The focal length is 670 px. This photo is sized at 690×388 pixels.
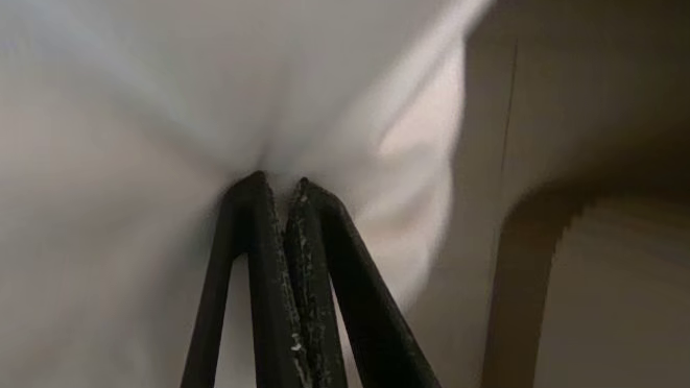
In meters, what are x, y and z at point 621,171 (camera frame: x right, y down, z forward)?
(0.240, -0.019, 0.647)

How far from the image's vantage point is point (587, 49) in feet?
2.038

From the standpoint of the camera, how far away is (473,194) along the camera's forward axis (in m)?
0.622

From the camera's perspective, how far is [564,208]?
56.6 cm

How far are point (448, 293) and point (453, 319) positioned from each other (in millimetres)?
26

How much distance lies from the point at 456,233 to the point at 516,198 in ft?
0.202

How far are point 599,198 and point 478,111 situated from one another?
0.127m

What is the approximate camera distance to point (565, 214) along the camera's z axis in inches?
22.06

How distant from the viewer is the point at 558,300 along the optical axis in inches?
21.21

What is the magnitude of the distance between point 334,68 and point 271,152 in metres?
0.024

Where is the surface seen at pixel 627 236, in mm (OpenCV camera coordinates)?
(184, 29, 483)

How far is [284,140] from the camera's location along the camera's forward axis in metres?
0.155

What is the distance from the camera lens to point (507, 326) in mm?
608

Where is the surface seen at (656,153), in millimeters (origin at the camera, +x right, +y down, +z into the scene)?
(270, -34, 650)

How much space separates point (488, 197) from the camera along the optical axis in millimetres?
626

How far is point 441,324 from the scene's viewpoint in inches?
24.99
